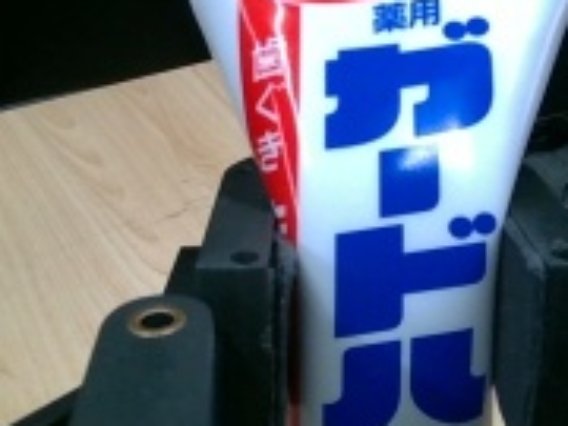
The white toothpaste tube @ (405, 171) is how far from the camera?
7.8 centimeters
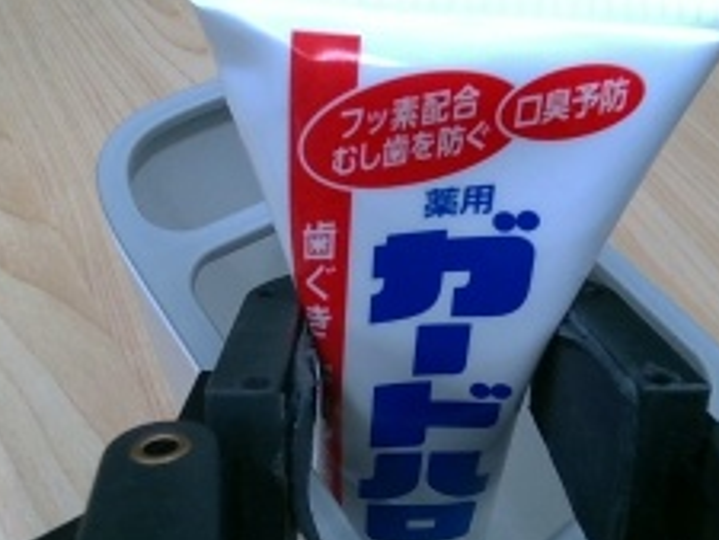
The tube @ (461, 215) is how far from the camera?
6.9 centimeters
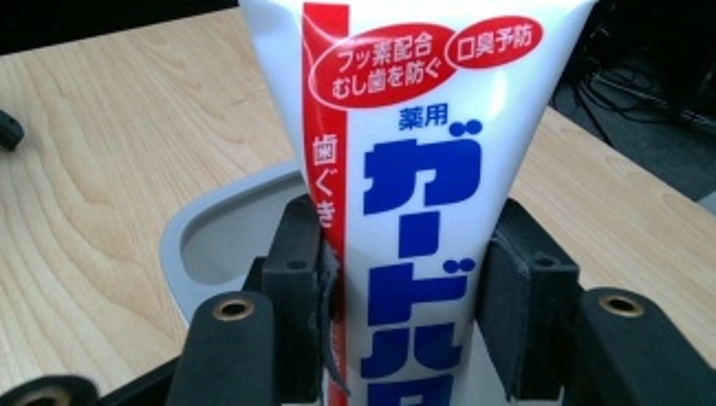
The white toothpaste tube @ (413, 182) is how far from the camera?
7.6 centimeters
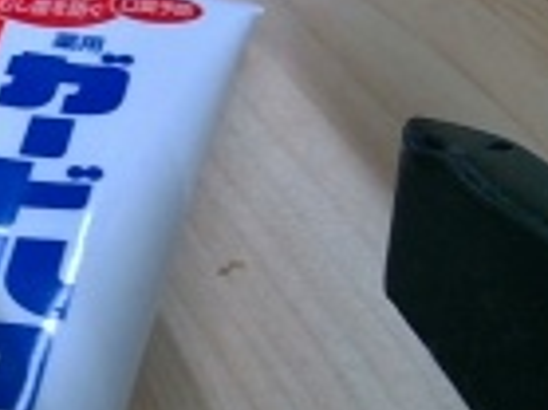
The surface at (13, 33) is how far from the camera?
13.5 centimeters
